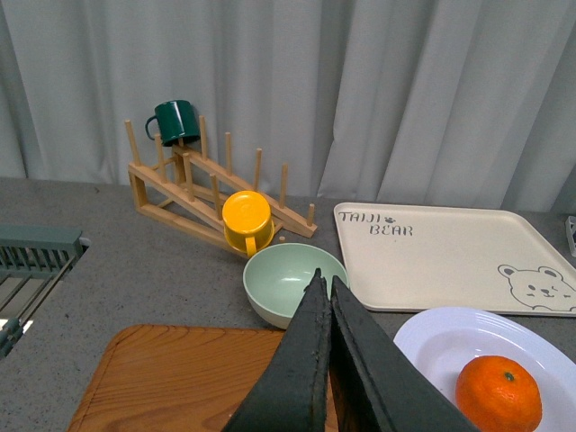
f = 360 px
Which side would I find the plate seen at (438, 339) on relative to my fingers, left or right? For the plate seen at (438, 339), it's right.
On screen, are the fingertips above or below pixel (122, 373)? In the image, the fingertips are above pixel (122, 373).
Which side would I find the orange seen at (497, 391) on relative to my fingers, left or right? For the orange seen at (497, 391), it's right.
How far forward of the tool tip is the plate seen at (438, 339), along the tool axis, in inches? About 8.9 in along the axis.
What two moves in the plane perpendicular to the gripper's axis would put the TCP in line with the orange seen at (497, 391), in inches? You'd move 7.3 in to the right and 9.3 in down.
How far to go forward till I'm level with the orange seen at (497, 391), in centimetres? 13.0 cm.
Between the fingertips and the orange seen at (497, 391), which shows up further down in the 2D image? In the 2D image, the orange seen at (497, 391) appears further down.
